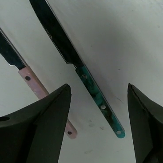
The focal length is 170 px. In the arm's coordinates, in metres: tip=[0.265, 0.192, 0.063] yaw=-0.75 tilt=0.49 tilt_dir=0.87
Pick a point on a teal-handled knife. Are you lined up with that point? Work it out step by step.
Teal-handled knife: at (67, 53)
Spot straight below the gripper: (102, 64)
Offset right in the image: about -0.038 m
Offset up in the image: about 0.013 m
Image right, in the arm's axes = (cos(yaw), sin(yaw)) = (cos(-0.75), sin(-0.75)) = (0.732, -0.682)
Image up, in the arm's axes = (-sin(yaw), cos(yaw)) = (0.682, 0.732)
Move = offset right * image right + offset up * image up = -0.038 * (0.732, -0.682) + 0.013 * (0.682, 0.732) = (-0.019, 0.035) m
Goal = tip + move = (0.265, 0.192) + (-0.019, 0.035) = (0.246, 0.227) m
Distance to move = sqrt((-0.019)^2 + 0.035^2) = 0.040 m
Lined up (within 0.02 m)? 0.040 >= 0.02, so no
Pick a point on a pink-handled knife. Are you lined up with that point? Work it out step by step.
Pink-handled knife: at (30, 80)
Spot straight below the gripper: (102, 64)
Offset right in the image: about -0.084 m
Offset up in the image: about -0.020 m
Image right, in the arm's axes = (cos(yaw), sin(yaw)) = (cos(-0.75), sin(-0.75)) = (0.732, -0.682)
Image up, in the arm's axes = (-sin(yaw), cos(yaw)) = (0.682, 0.732)
Move = offset right * image right + offset up * image up = -0.084 * (0.732, -0.682) + (-0.020) * (0.682, 0.732) = (-0.075, 0.043) m
Goal = tip + move = (0.265, 0.192) + (-0.075, 0.043) = (0.190, 0.235) m
Distance to move = sqrt((-0.075)^2 + 0.043^2) = 0.086 m
Lined up (within 0.02 m)? 0.086 >= 0.02, so no
